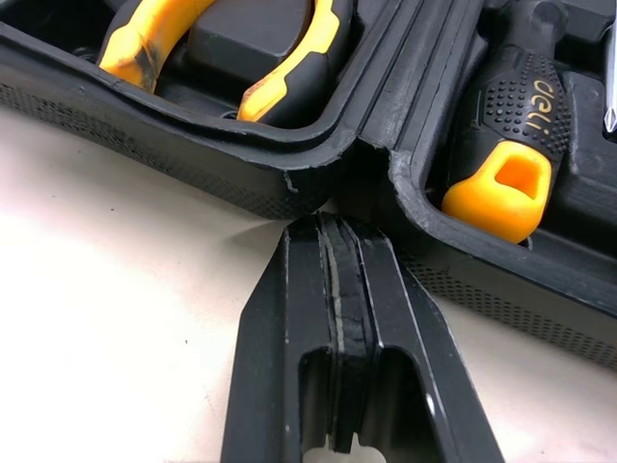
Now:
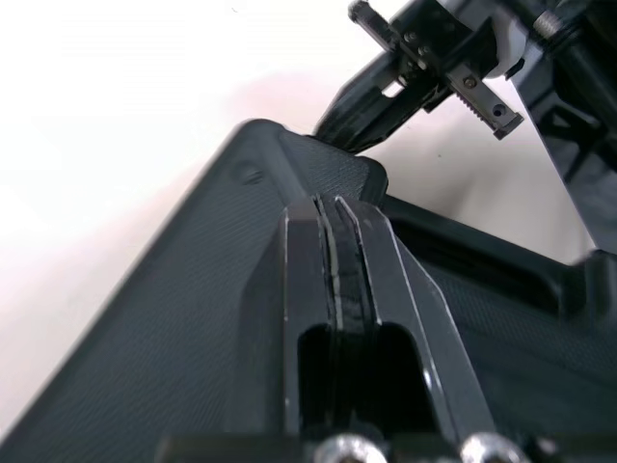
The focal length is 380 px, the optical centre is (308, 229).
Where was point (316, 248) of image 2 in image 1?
on the gripper
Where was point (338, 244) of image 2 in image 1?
on the gripper
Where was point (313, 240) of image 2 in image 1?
on the gripper
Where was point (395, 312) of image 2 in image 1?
on the gripper
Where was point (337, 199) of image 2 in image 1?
on the gripper
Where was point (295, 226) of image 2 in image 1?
on the gripper
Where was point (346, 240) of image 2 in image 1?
on the gripper
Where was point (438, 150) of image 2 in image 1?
out of view
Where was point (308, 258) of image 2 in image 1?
on the gripper
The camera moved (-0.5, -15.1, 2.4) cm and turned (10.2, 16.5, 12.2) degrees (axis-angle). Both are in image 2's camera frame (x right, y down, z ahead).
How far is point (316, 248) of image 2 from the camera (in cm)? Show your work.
Match in image 1: it moves with the camera, so can't triangulate
Depth by eye ≈ 6.8 cm
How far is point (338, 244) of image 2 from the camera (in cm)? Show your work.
Match in image 1: it moves with the camera, so can't triangulate
Depth by eye ≈ 6.9 cm
